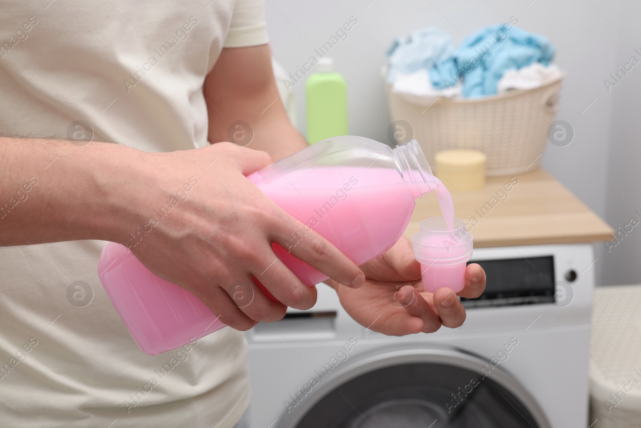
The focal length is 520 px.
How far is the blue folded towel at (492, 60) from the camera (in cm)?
133.1
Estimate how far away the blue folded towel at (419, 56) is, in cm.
139.0
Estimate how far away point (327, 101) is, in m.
1.431
